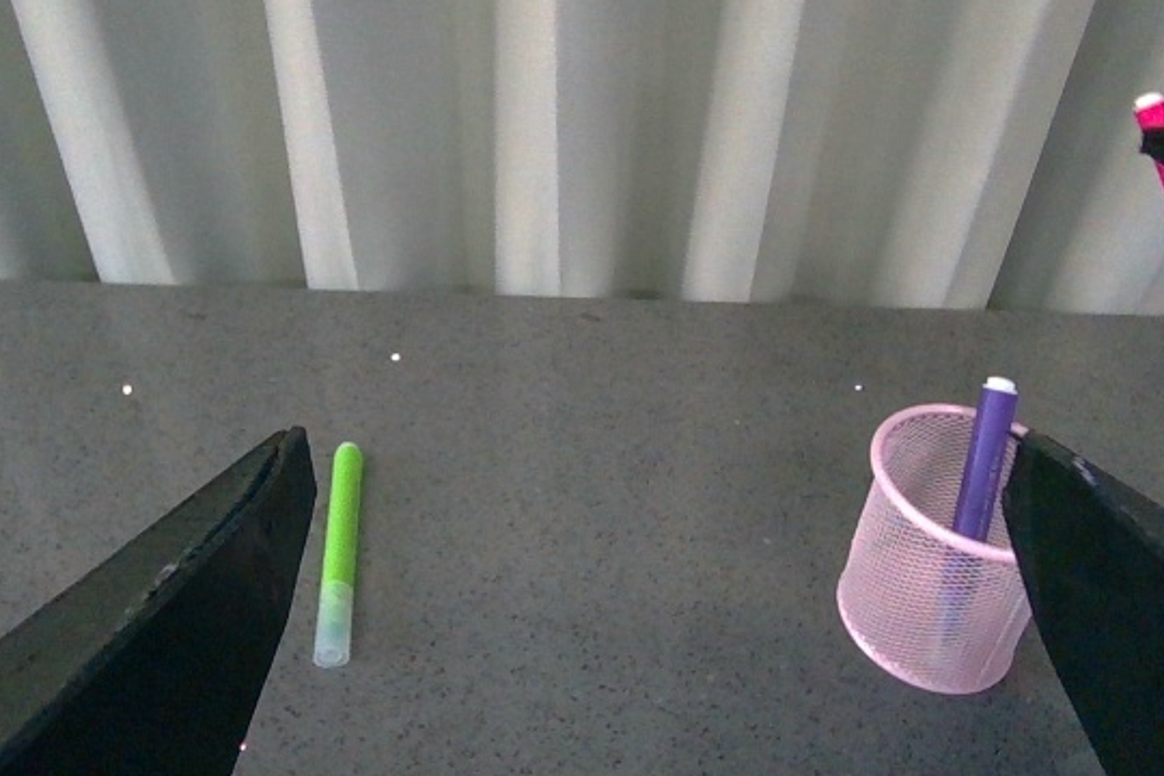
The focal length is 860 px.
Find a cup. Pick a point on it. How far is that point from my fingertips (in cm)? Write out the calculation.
Where the fingertips would meet: pixel (649, 467), depth: about 10.2 cm
Cup: pixel (936, 585), depth: about 35.2 cm
Ahead = object depth - fingertip depth = 35.2 - 10.2 = 25.0 cm
Right of the fingertips: about 14.0 cm
Down from the fingertips: about 10.2 cm
Distance = sqrt(ahead^2 + right^2 + down^2) = sqrt(25.0^2 + 14.0^2 + 10.2^2) = 30.4 cm
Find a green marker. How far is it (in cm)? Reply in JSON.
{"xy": [339, 550], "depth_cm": 42.6}
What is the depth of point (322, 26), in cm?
53.1
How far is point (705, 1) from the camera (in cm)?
57.1
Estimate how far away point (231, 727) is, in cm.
8.3
